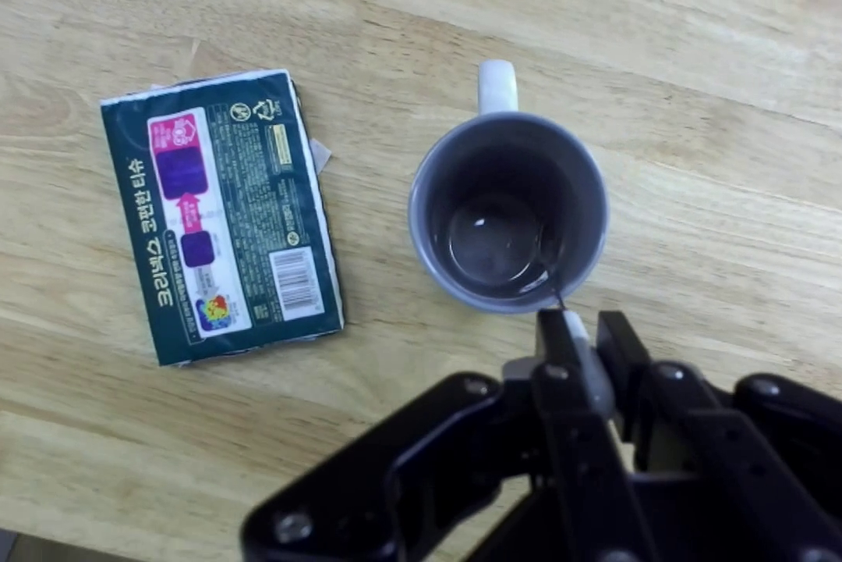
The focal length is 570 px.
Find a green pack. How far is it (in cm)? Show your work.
Pixel: (224, 222)
Edges: (195, 80), (256, 347)
Size in pixels = √((256 - 195)² + (347 - 80)²) = 274 px
True size ≈ 15.9 cm
Depth = focal length · true size / size in pixels = 570 · 15.9 / 274 = 33.1 cm
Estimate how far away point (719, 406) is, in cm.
11.5
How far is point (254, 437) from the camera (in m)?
0.362
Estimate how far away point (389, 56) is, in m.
0.365
